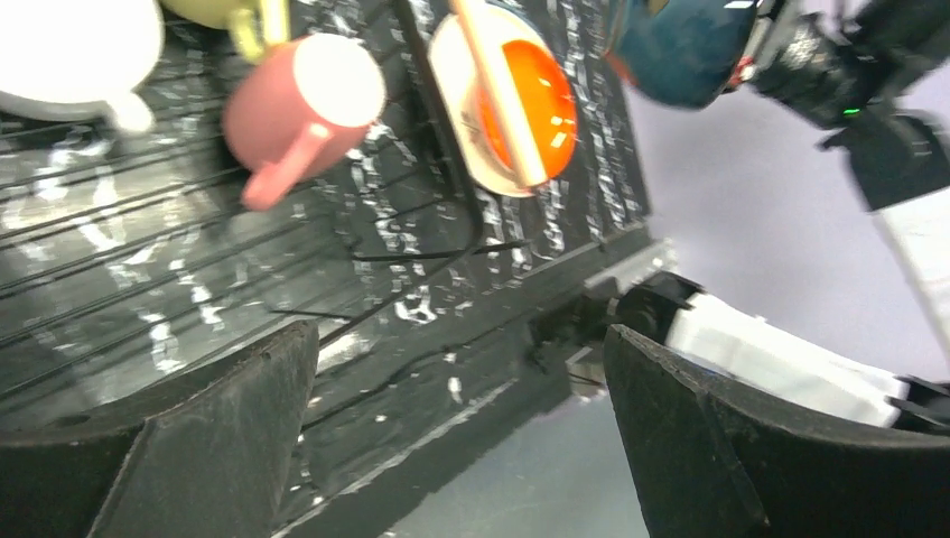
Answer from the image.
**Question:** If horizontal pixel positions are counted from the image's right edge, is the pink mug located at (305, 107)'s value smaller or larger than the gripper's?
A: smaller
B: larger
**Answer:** B

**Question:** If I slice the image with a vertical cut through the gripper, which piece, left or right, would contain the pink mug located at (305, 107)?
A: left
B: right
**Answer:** A

